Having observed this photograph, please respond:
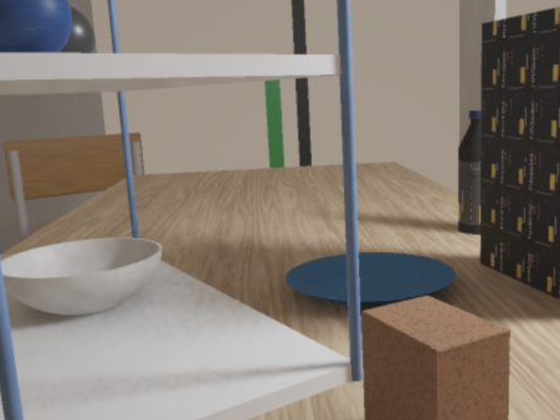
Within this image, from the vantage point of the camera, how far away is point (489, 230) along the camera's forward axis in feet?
2.44

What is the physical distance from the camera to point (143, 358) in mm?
522

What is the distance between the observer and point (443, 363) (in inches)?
12.86

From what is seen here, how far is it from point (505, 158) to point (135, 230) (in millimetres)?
516

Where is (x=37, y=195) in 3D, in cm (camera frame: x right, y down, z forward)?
(-76.2, -4.5, 206.6)

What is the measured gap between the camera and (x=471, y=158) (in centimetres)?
91.0

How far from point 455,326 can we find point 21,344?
39.6 centimetres

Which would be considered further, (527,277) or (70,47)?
(527,277)

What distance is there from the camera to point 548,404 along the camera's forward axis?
16.56 inches

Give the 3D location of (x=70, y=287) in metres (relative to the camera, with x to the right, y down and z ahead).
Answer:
(-0.191, 0.071, 0.594)

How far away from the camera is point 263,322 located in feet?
1.91

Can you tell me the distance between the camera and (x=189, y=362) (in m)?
0.51

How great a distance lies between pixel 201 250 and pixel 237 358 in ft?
1.44

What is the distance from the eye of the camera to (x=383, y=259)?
30.45 inches

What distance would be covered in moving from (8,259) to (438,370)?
506 mm
